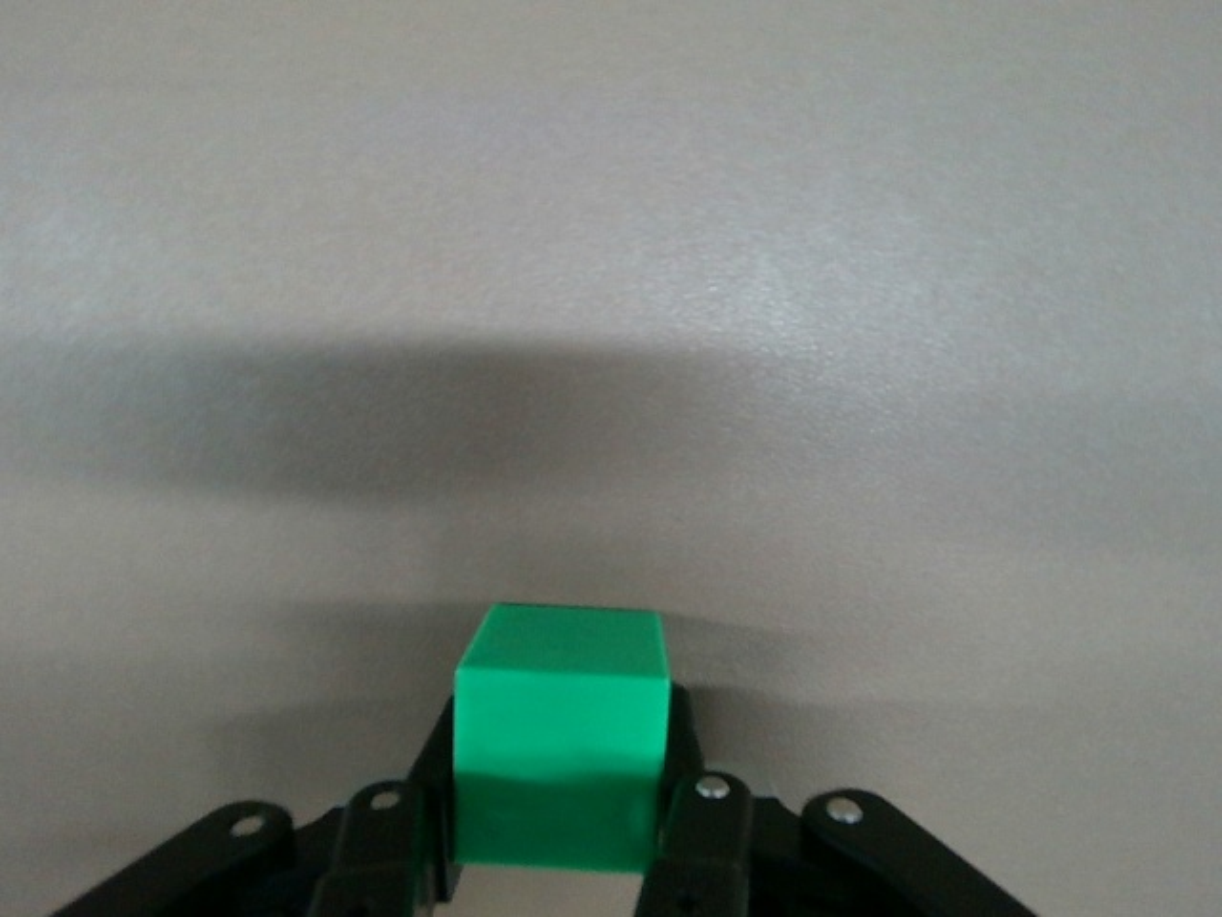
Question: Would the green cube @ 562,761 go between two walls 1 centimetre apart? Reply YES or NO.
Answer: NO.

